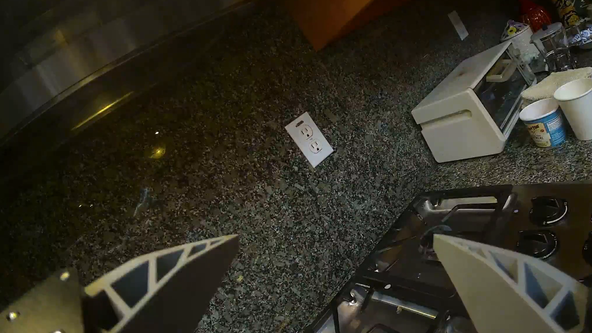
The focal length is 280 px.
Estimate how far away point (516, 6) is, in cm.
139.1
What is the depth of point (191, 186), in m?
0.51
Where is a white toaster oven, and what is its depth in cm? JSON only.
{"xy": [467, 117], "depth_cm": 69.1}
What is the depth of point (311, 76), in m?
0.67
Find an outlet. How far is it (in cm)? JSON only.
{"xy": [303, 129], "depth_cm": 64.2}
